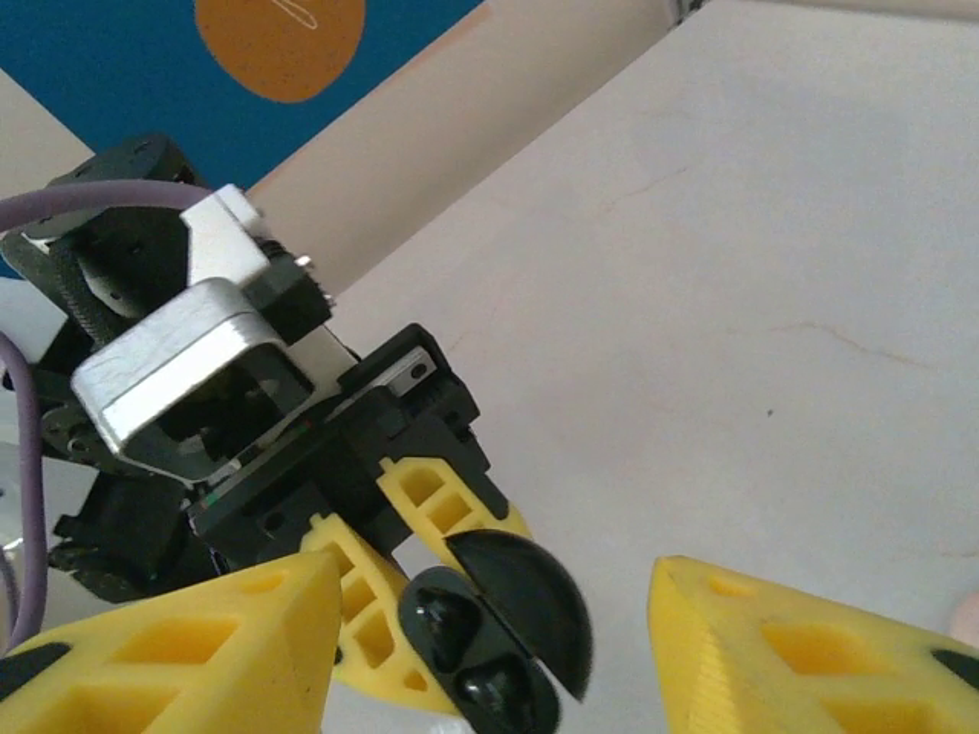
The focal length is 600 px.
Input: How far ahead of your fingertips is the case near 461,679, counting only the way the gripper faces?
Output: Roughly 0.022m.
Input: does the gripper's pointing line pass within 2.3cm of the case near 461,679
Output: No
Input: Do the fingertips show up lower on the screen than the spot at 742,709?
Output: No.
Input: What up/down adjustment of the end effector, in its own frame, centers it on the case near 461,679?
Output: Down by 0.054m.
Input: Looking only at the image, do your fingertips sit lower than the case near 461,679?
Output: No.
